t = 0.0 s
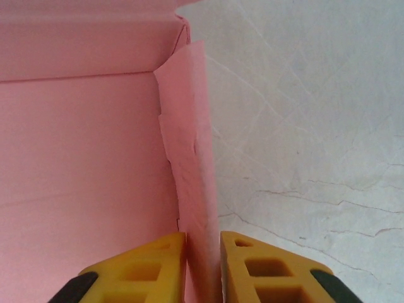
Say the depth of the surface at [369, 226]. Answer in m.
0.138 metres
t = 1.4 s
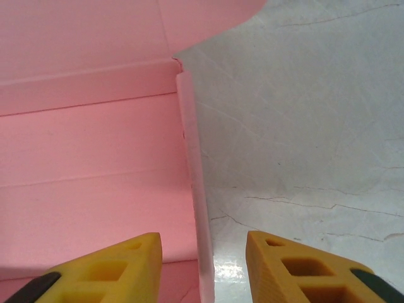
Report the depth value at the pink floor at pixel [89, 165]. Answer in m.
0.147 metres
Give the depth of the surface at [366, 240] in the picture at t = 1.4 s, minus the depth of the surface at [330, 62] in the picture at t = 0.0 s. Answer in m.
0.026 metres
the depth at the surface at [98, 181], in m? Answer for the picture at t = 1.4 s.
0.148 metres
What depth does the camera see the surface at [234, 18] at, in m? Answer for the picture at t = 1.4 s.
0.136 metres
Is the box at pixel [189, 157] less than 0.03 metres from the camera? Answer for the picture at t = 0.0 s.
no
